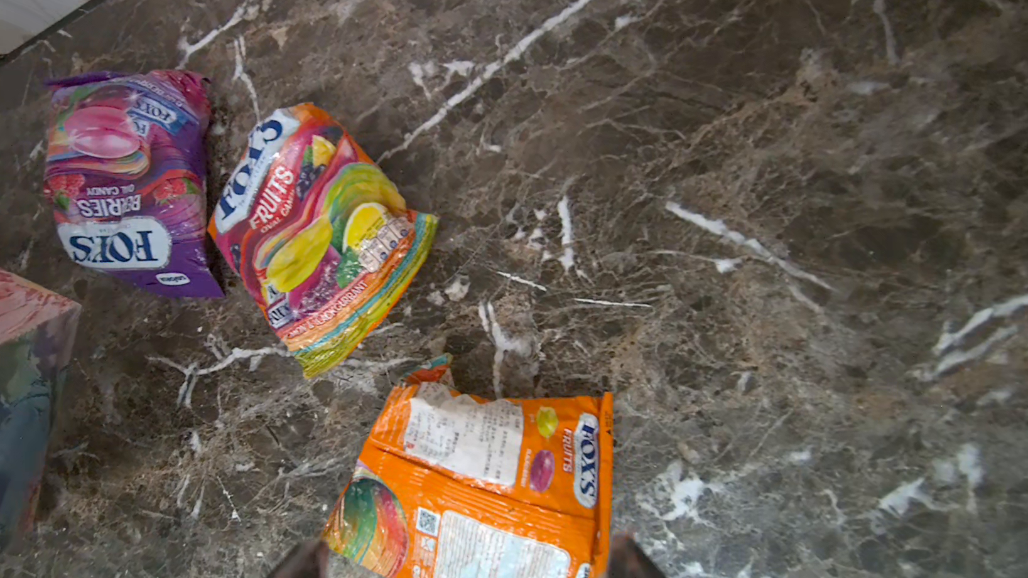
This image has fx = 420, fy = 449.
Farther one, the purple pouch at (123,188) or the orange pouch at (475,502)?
The purple pouch

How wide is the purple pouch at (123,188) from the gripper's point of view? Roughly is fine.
Approximately 11 cm

